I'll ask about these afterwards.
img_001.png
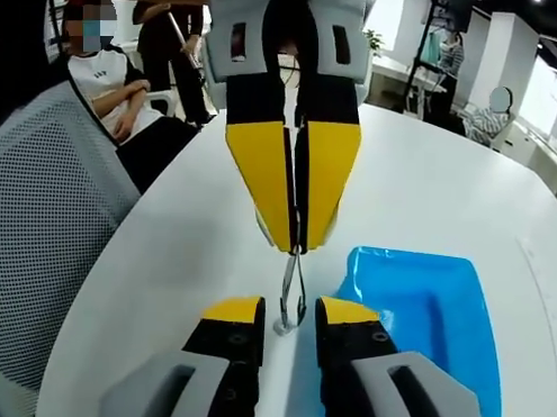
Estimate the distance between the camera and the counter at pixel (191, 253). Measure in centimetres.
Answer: 20.3 centimeters
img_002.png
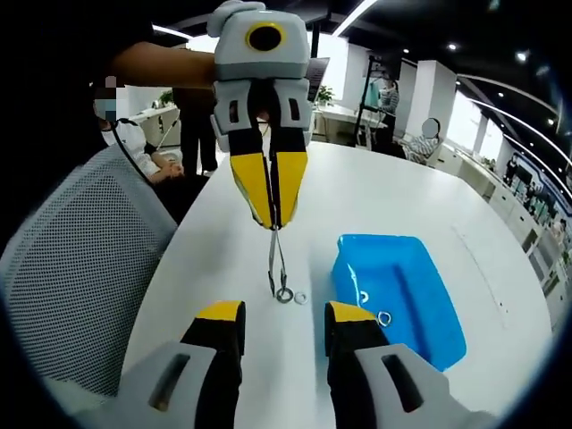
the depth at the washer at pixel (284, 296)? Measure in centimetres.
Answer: 19.2 centimeters
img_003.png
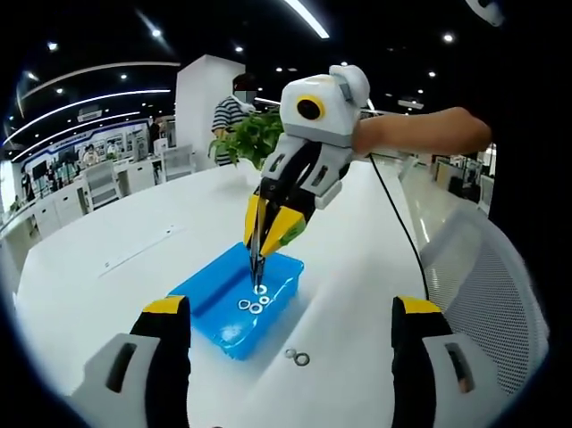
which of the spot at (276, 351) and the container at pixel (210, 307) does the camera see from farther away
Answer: The container at pixel (210, 307)
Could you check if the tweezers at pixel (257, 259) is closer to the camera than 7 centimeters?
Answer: No
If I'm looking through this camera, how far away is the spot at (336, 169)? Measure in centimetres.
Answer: 17.1 centimeters
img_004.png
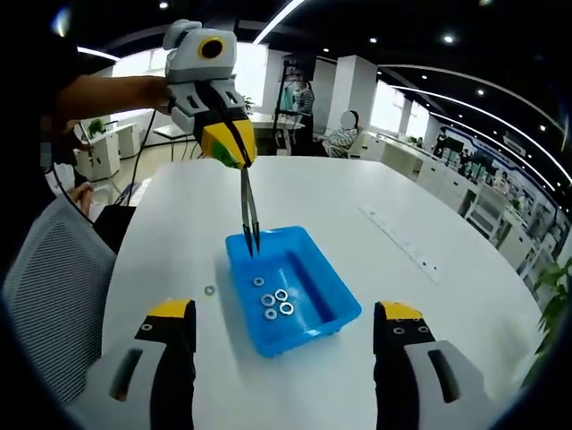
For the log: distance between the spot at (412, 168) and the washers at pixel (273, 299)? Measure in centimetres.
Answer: 378.2 centimeters
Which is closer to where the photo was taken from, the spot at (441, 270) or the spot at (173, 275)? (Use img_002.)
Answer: The spot at (173, 275)
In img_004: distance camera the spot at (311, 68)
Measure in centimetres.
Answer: 134.6 centimeters
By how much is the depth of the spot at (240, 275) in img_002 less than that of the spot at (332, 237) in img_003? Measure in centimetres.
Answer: 23.8 centimeters
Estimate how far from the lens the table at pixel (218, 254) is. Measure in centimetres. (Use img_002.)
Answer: 22.5 centimeters
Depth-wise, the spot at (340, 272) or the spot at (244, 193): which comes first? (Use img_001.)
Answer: The spot at (340, 272)
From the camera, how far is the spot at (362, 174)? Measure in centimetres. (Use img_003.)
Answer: 113.8 centimeters
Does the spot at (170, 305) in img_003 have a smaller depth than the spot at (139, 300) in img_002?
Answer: Yes
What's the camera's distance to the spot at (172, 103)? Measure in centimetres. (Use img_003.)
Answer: 384.2 centimeters
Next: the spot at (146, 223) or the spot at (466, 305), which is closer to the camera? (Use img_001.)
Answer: The spot at (466, 305)
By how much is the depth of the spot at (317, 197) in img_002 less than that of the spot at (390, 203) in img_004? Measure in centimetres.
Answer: 20.3 centimeters
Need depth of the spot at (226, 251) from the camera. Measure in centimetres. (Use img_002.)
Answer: 23.2 centimeters
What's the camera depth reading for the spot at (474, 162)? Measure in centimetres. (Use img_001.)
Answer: 44.3 centimeters
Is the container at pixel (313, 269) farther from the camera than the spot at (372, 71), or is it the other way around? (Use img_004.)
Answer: The spot at (372, 71)
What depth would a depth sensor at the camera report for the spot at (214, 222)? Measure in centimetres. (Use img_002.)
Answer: 27.1 centimeters
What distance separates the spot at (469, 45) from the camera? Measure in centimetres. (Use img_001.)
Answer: 228.0 centimeters
